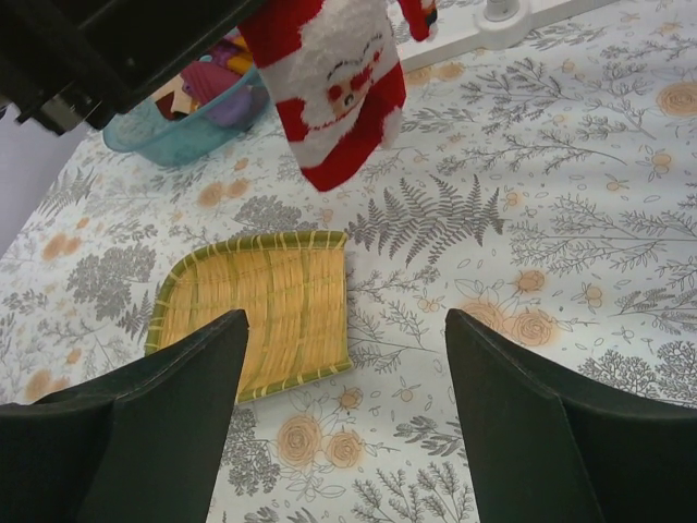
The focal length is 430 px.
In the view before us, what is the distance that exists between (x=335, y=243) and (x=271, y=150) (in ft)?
0.676

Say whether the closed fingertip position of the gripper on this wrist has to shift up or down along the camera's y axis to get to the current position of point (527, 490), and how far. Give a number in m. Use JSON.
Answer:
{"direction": "down", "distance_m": 0.024}

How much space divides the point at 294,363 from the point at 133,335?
23.2 centimetres

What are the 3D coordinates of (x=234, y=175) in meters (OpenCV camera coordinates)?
(-0.143, -0.113, 0.537)

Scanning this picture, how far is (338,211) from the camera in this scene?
446mm

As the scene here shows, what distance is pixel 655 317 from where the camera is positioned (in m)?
0.293

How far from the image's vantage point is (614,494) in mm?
59

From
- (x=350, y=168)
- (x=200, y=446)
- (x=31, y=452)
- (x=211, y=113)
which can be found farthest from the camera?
(x=211, y=113)

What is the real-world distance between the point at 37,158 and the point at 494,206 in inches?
29.83

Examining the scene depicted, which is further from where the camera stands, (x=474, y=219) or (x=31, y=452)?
(x=474, y=219)

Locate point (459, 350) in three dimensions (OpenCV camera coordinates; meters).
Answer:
(0.034, 0.026, 0.133)

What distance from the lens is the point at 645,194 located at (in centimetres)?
33.4

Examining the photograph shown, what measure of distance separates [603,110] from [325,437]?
0.375m

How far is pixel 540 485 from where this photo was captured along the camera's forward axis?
0.251 feet

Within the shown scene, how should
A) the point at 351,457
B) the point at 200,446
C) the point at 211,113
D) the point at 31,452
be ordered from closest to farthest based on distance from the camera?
the point at 31,452
the point at 200,446
the point at 351,457
the point at 211,113

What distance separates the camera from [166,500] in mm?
86

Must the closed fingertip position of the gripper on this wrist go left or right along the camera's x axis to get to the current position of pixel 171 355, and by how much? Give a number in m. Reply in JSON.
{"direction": "left", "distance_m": 0.040}

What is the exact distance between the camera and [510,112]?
0.421 meters

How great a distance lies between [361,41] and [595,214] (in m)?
0.274

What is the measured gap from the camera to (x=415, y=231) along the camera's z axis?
399mm

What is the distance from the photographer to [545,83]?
421 millimetres

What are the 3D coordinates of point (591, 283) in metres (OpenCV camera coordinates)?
(0.183, 0.013, 0.319)

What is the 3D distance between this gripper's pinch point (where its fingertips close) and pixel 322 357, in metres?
0.204

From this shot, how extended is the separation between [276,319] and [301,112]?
0.265 meters

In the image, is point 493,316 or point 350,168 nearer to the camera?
point 350,168

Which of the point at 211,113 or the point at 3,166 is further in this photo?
the point at 3,166

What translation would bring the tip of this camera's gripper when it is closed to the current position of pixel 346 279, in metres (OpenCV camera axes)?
(-0.001, -0.007, 0.254)
